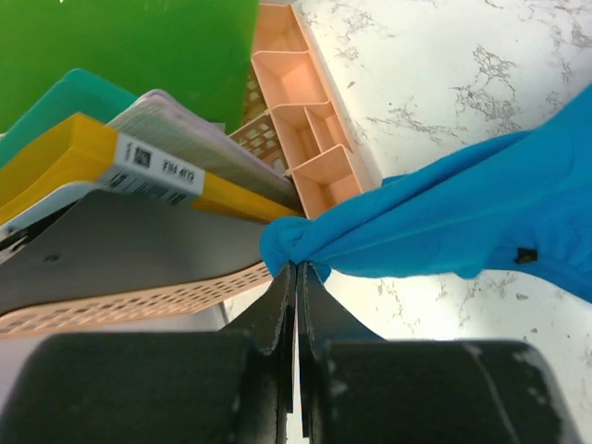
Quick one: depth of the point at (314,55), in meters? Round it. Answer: 0.46 meters
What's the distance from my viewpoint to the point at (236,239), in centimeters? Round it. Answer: 31 centimeters
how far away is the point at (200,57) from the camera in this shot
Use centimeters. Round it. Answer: 40 centimeters
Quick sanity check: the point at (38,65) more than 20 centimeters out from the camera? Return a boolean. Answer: true
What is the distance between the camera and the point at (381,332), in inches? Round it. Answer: 16 inches
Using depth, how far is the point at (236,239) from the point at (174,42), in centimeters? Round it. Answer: 23 centimeters
